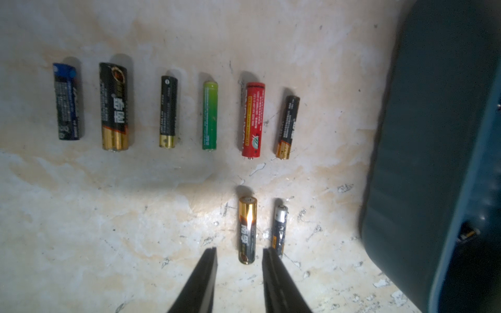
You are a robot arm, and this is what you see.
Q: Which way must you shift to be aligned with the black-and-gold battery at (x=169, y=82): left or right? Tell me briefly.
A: Should be left.
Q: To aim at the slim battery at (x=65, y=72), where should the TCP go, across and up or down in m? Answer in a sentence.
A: Adjust 0.105 metres to the left and 0.083 metres up.
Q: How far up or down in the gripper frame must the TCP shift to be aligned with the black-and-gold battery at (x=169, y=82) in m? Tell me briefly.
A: Looks like 0.078 metres up.
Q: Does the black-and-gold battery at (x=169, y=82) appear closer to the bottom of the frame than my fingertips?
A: Nope.
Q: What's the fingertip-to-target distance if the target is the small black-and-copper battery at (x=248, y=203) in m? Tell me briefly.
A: Estimated at 0.039 metres.
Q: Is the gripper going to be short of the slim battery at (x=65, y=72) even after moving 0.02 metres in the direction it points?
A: Yep.
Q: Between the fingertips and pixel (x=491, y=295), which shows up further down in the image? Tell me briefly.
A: Pixel (x=491, y=295) is further down in the image.
